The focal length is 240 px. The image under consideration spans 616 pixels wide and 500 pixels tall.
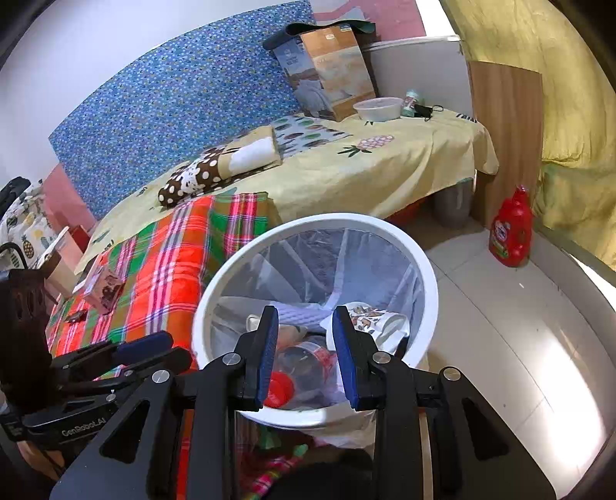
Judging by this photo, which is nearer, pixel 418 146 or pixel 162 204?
pixel 418 146

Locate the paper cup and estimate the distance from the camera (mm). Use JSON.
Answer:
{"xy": [379, 319], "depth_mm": 209}

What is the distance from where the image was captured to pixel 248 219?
1.706 feet

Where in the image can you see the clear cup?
(304,362)

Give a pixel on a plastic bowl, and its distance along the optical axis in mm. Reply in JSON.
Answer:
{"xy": [379, 108], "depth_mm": 806}

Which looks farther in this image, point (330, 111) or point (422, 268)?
point (330, 111)

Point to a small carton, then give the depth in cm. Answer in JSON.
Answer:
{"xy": [104, 289], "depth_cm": 29.0}

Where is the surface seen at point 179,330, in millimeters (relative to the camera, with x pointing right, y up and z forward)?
(-135, -82, 229)

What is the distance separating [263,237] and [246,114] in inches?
50.53

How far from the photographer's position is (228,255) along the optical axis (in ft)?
1.46

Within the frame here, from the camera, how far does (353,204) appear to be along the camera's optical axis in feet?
1.98

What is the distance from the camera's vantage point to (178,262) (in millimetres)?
318

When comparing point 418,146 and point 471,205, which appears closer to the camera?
point 418,146

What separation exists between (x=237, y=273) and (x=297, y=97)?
1.34 m

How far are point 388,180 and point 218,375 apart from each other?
63.7 cm

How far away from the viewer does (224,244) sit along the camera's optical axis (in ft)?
1.50

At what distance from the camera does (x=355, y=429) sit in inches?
6.57

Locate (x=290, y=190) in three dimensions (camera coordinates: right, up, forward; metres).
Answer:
(-0.030, 0.163, 0.577)

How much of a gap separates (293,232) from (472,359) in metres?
0.62

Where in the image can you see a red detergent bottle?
[512,231]

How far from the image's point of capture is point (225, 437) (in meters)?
0.04

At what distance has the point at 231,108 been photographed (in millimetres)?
1180
